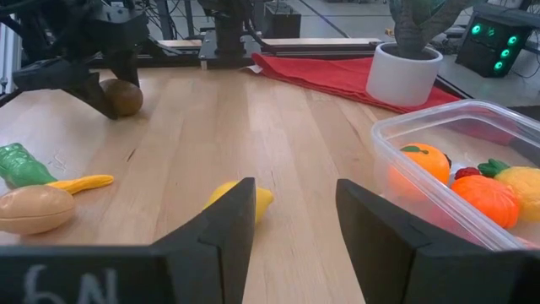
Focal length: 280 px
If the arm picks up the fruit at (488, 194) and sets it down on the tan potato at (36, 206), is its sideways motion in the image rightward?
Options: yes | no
no
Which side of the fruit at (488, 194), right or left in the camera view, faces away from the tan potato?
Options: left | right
right
